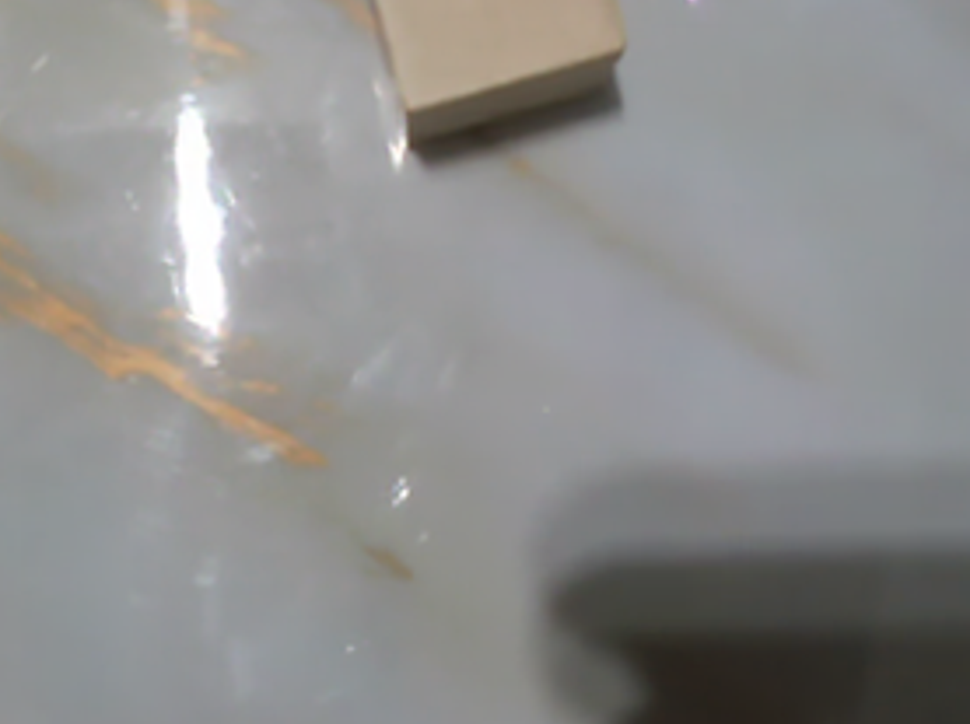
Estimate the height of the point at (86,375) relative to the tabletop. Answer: ~0.000 m
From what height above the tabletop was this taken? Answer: ~0.241 m
